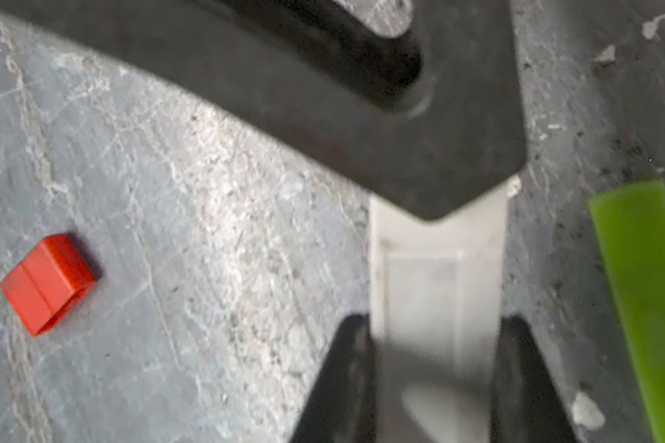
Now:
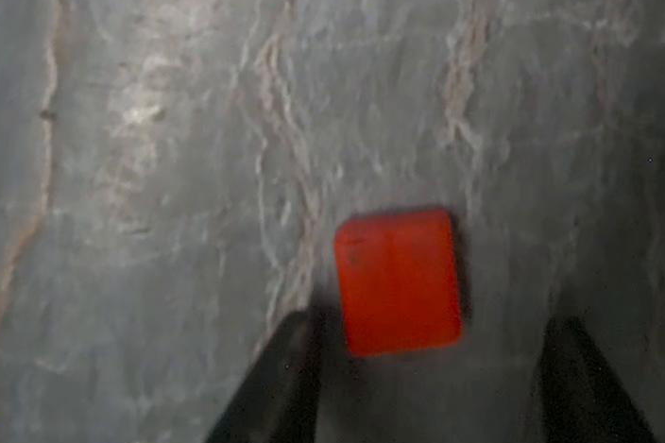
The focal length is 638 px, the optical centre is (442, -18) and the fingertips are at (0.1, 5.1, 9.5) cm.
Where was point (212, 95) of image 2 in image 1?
out of view
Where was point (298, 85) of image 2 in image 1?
out of view
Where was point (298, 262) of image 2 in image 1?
[10, 316]
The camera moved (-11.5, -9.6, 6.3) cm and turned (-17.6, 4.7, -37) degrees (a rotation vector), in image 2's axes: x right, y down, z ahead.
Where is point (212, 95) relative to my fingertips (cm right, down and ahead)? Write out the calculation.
In image 1: out of view, so can't triangulate
Depth by eye ≈ 9.7 cm
Right of the camera = (x - centre x) · depth / focal length = (212 - 442) · 9.7 / 638 = -3.5 cm
Down from the camera = (y - centre y) · depth / focal length = (95 - (-18)) · 9.7 / 638 = 1.7 cm
From the fingertips = (right, down, depth) - fingertips = (-3.5, 1.7, 9.7) - (0.1, 5.1, 9.5) = (-3.6, -3.4, 0.2) cm
Is that point where the fingertips would close? no
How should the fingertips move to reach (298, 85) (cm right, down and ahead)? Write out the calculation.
In image 1: out of view, so can't triangulate
Depth by eye ≈ 9.7 cm
Right of the camera = (x - centre x) · depth / focal length = (298 - 442) · 9.7 / 638 = -2.2 cm
Down from the camera = (y - centre y) · depth / focal length = (85 - (-18)) · 9.7 / 638 = 1.6 cm
From the fingertips = (right, down, depth) - fingertips = (-2.2, 1.6, 9.7) - (0.1, 5.1, 9.5) = (-2.3, -3.5, 0.2) cm
Is that point where the fingertips would close? no
